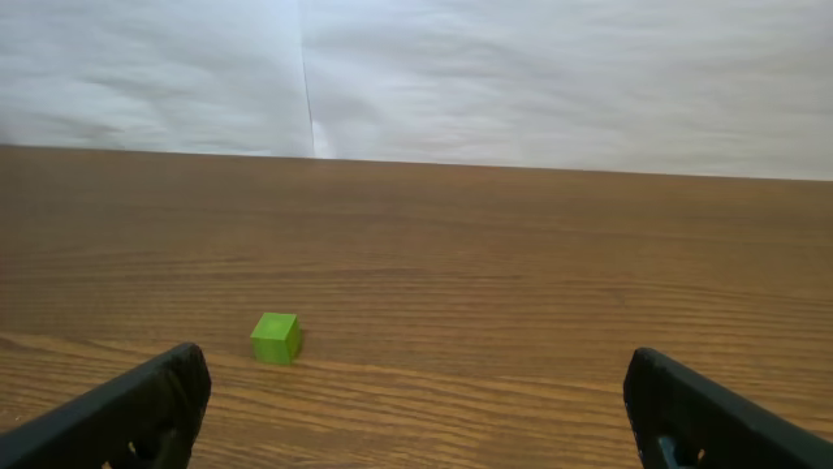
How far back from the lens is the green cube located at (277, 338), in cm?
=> 30.5
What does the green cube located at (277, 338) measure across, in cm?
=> 3.6
